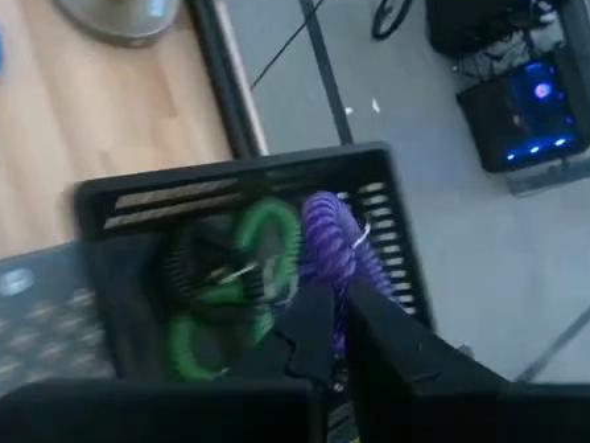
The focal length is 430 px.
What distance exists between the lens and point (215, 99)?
0.385 m

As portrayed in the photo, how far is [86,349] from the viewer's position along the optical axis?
0.171 m

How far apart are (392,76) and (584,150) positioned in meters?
0.972

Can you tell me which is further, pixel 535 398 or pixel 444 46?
pixel 444 46

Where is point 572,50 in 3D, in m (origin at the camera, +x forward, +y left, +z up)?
(1.956, -1.301, 0.798)

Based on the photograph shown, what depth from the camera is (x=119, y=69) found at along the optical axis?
1.111 feet

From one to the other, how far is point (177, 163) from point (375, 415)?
12.23 inches

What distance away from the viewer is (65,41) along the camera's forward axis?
31.8 cm

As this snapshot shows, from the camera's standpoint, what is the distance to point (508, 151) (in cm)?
213.9

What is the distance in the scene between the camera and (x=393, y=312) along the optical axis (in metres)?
0.083

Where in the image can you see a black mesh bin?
(123, 218)

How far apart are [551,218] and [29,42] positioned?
2.901 m

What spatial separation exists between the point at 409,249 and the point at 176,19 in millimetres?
294

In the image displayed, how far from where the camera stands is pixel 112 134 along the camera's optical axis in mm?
326

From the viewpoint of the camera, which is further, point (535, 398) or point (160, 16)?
point (160, 16)

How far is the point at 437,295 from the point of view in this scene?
6.011ft

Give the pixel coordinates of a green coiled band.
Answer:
(255,238)

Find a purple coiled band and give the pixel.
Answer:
(326, 232)

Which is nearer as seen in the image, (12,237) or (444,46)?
(12,237)

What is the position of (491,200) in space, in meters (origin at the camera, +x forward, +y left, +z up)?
(2.231, -1.041, 0.112)
